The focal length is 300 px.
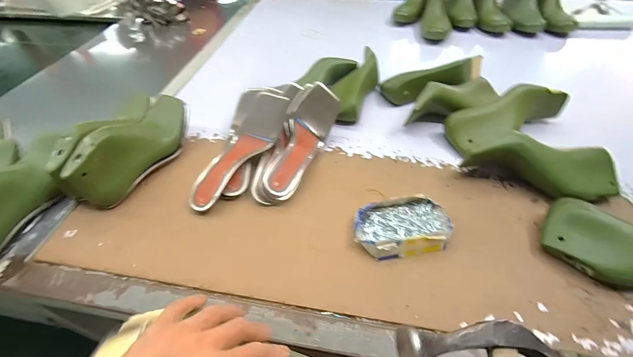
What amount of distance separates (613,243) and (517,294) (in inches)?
5.00

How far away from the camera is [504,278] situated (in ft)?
1.246

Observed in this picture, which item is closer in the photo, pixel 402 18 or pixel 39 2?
pixel 402 18

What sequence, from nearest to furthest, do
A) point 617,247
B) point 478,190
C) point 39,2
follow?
point 617,247
point 478,190
point 39,2

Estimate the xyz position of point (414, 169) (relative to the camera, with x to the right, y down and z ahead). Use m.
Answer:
(0.171, -0.015, 0.519)

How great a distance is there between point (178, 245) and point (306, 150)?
254mm

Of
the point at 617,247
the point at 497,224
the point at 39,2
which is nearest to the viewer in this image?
the point at 617,247

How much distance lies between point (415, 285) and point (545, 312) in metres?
0.147

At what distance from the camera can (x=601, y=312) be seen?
0.348 m

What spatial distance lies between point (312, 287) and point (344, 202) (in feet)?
0.471

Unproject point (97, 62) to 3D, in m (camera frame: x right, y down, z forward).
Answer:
(-0.813, -0.432, 1.110)

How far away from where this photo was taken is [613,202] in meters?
0.456

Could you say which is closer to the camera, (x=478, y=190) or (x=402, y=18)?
(x=478, y=190)

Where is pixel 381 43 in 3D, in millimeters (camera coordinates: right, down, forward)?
(212, -440, 977)

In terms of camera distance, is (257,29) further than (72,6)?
No

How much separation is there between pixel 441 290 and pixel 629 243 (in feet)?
0.726

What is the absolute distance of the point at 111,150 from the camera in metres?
0.453

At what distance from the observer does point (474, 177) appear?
508 millimetres

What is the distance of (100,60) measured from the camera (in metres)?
1.123

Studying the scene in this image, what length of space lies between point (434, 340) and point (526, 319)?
218mm

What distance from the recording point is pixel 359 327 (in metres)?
0.344

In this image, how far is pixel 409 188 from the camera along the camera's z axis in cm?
49.1

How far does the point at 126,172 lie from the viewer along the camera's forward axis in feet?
1.547
